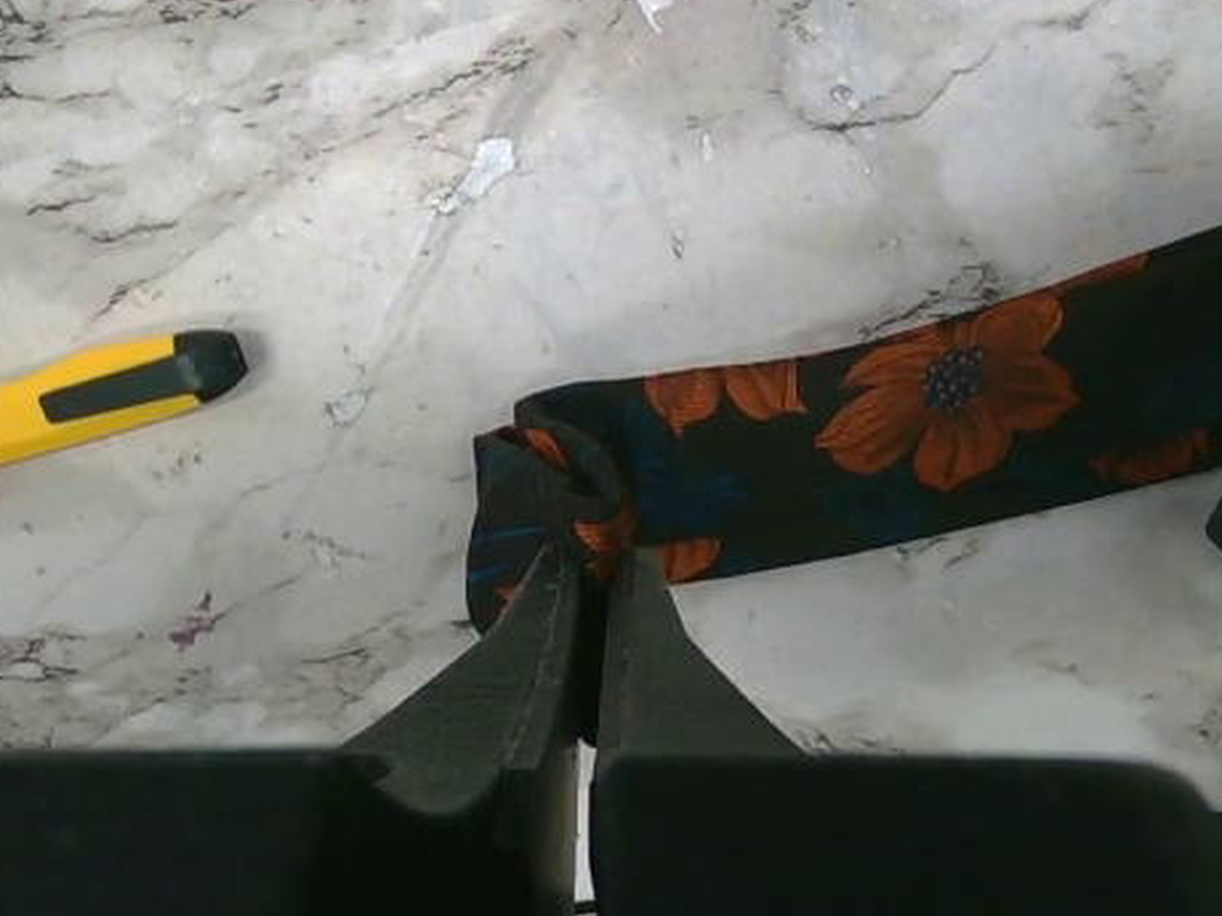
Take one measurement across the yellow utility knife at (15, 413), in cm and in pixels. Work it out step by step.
Actual size ≈ 1.6 cm
Endpoints: (6, 380), (29, 459)
Size in pixels = √((29 − 6)² + (459 − 380)²) = 82 px
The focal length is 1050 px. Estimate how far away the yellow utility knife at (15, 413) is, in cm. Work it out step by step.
Distance from the camera = focal length × actual size ÷ size in pixels = 1050 × 1.6 ÷ 82 = 20.5 cm
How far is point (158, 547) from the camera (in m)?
0.213
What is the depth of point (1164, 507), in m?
0.197
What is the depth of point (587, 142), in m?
0.190
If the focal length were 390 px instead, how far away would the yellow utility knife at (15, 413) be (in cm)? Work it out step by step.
Distance from the camera = focal length × actual size ÷ size in pixels = 390 × 1.6 ÷ 82 = 7.6 cm
